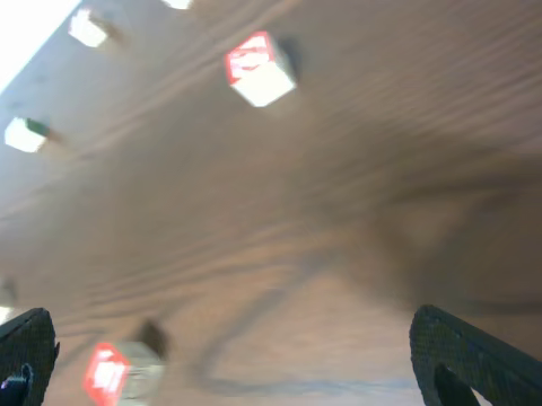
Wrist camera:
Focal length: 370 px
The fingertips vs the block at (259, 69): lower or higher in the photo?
Lower.
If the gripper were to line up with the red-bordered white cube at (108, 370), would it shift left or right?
left
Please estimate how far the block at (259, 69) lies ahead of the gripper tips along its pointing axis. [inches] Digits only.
6.6
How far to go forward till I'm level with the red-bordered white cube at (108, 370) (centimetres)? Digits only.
8.9
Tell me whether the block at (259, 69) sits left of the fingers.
No.
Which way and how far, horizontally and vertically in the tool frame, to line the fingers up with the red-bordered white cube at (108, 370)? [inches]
2.9 to the left, 4.6 down
